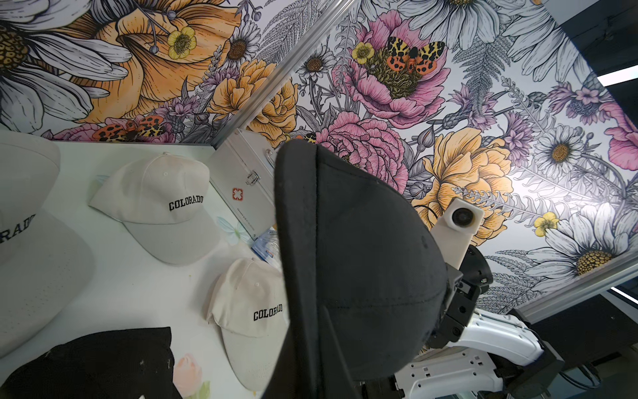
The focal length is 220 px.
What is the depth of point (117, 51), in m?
0.36
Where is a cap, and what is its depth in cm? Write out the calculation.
Position in the image: (154, 193)
Opposite edges: (137, 241), (200, 162)
Size in pixels = √((200 − 137)² + (241 − 162)²) = 101 px
True size ≈ 19.2 cm
Distance from the camera = focal length × true size ÷ size in pixels = 220 × 19.2 ÷ 101 = 41.8 cm
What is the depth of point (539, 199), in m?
0.64
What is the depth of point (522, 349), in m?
0.40
